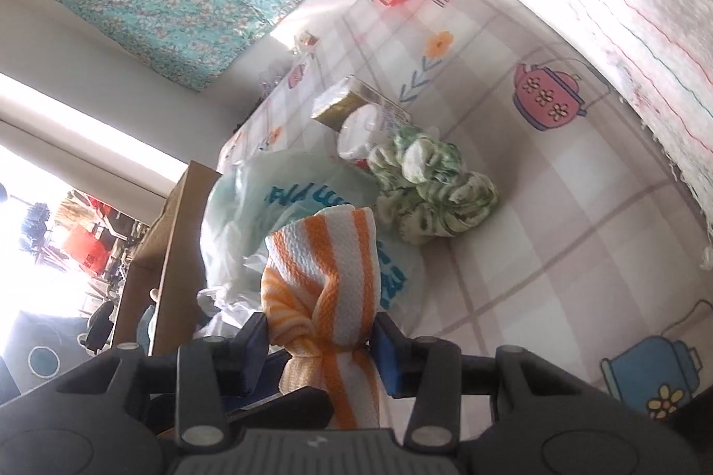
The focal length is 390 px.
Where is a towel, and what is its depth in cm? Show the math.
Location: (321, 278)
Edge pixels: (266, 317), (374, 317)
Size in the image = 374 - 266 = 108 px
Physical size ≈ 3.6 cm
Distance from the camera = focal length * physical size / size in the image = 390 * 3.6 / 108 = 13.0 cm
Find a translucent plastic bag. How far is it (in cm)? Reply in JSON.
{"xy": [266, 192], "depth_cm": 34.8}
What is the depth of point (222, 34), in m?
1.926
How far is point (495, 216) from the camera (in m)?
0.243
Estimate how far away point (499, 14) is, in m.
0.304
